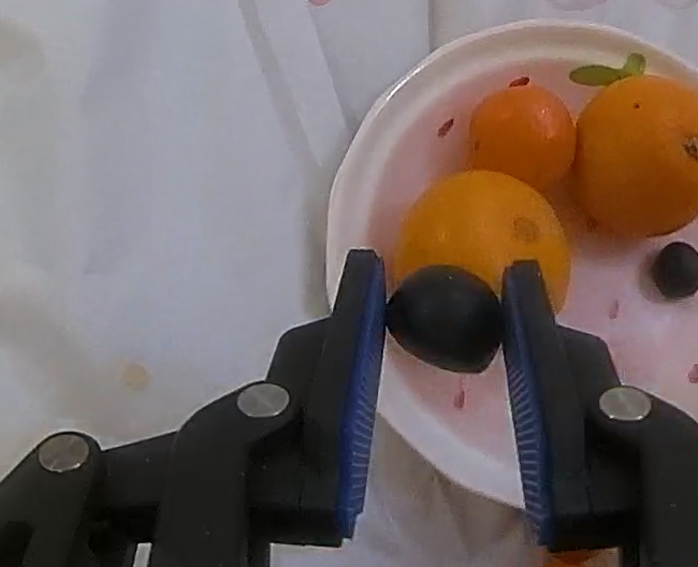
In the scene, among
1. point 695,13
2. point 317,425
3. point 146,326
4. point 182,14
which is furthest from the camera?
point 695,13

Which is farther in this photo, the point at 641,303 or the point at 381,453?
the point at 641,303

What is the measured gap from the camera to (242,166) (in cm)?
23.9

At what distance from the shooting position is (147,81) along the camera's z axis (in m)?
0.234

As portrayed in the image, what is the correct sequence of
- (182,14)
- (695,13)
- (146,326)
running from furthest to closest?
(695,13) > (182,14) > (146,326)

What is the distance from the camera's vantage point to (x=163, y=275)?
0.225 meters

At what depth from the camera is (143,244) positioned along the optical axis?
225 millimetres

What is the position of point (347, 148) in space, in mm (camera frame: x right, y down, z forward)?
(-1, -51, 248)

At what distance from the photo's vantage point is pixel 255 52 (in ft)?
0.808

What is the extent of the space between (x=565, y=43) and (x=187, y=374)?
19.8 centimetres

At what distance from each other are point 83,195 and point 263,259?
0.068 meters

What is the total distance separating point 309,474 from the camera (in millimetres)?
78

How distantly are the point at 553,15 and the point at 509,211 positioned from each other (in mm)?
119

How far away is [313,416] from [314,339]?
1.7 cm

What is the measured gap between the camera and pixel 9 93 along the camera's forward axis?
225 mm

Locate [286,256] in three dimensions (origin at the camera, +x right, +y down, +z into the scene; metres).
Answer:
(-0.022, -0.009, 0.238)

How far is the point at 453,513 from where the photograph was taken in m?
0.234

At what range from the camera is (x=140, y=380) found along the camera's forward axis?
0.216m

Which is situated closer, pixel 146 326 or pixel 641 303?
pixel 146 326

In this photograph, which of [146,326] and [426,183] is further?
[426,183]

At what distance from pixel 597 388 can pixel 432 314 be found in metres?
0.041

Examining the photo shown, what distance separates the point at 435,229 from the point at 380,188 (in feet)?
0.140

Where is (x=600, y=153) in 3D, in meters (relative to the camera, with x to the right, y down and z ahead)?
(0.091, -0.045, 0.225)
